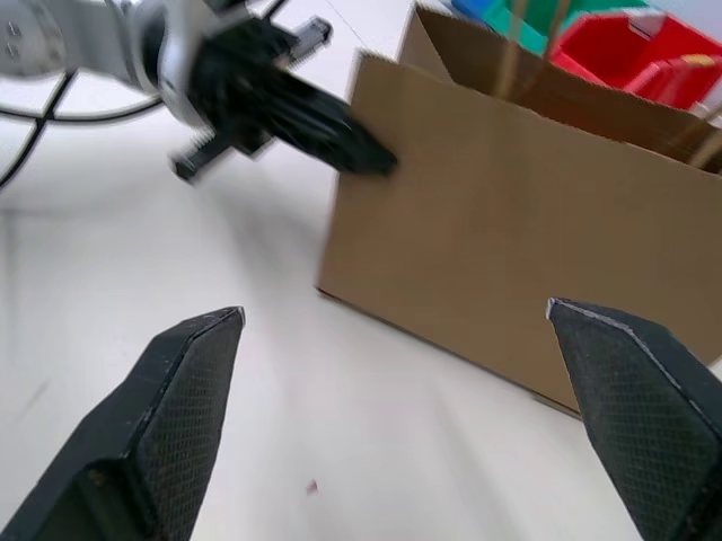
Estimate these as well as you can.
Q: how far apart the spot at pixel (458, 345) and the spot at pixel (195, 67)
Give it in cm.
A: around 21 cm
Q: What distance is the spot at pixel (249, 99) from the camera at in cm?
A: around 21 cm
Q: From the camera's point of view, which is nearer: the spot at pixel (458, 345) or the spot at pixel (704, 393)?
A: the spot at pixel (704, 393)
Q: Estimate the camera's range to the spot at pixel (454, 158). Give it in cm.
A: around 20 cm
Q: The spot at pixel (494, 436) — depth in cm?
A: around 25 cm
Q: By what amount is the spot at pixel (247, 290) deeper than the spot at pixel (195, 67) in cm?
A: around 7 cm
